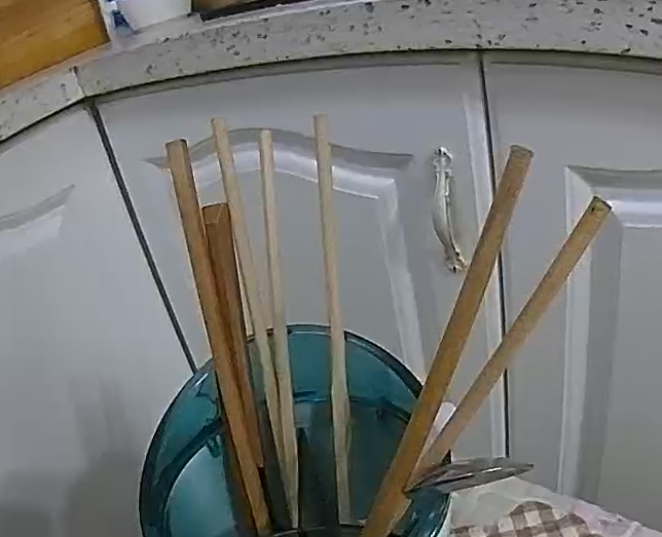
In three-dimensional space, how far apart are point (x=238, y=393) and point (x=587, y=520)? Answer: 20.5 centimeters.
Would point (x=264, y=91) be farther from the viewpoint than point (x=87, y=173)? True or false? Answer: False.
Now find how far point (x=225, y=366) is from point (x=87, y=173). Answer: 51.8 centimeters.
